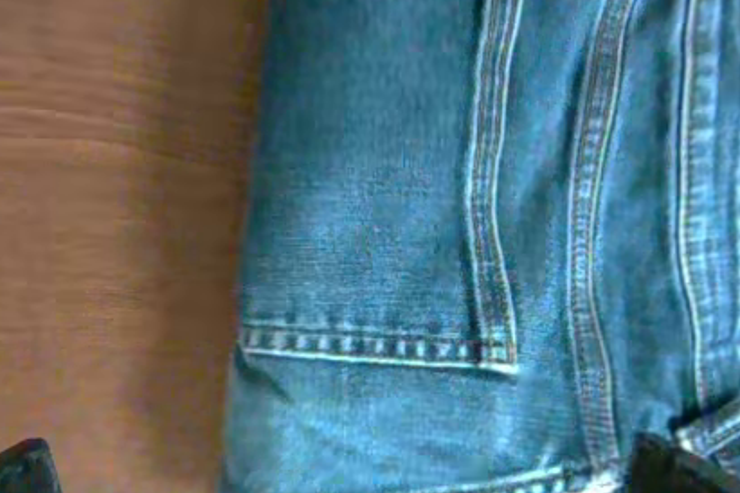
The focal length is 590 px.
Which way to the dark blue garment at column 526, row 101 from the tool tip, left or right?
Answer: Right.
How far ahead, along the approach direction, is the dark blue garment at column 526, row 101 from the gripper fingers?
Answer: 5 in.
